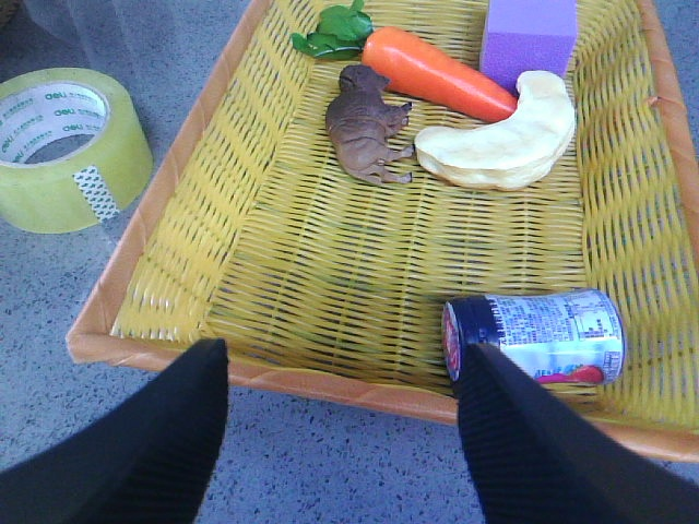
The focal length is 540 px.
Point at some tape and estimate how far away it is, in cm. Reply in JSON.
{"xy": [79, 190], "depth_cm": 33.4}
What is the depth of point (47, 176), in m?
0.322
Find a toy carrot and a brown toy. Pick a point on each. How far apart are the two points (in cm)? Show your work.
Toy carrot: at (421, 71), depth ≈ 39.3 cm
Brown toy: at (360, 122), depth ≈ 36.8 cm
Gap across the image ≈ 6.2 cm
Depth gap = 39.3 - 36.8 = 2.5 cm
Straight-line distance = sqrt(gap across the image^2 + depth gap^2) = sqrt(6.2^2 + 2.5^2) = 6.7 cm
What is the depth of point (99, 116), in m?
0.389
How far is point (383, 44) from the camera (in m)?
0.393
